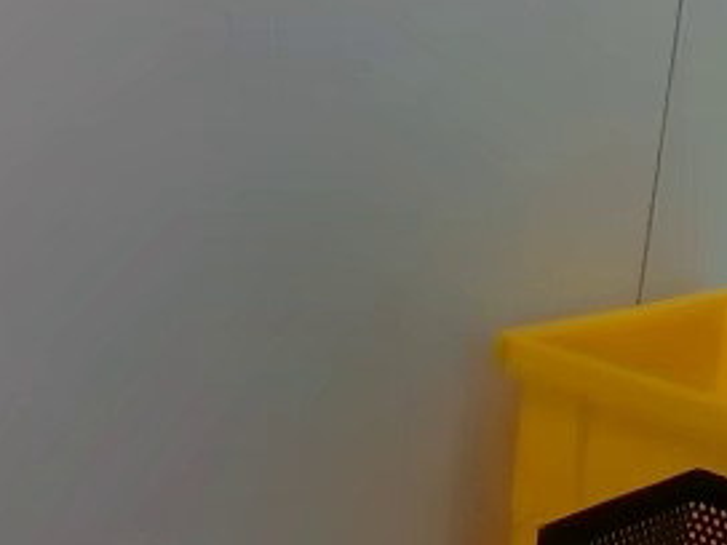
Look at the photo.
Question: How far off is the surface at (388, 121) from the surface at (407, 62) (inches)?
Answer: 0.7

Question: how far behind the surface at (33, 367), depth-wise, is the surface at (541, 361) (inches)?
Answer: 3.6

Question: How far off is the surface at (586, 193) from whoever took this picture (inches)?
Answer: 20.7

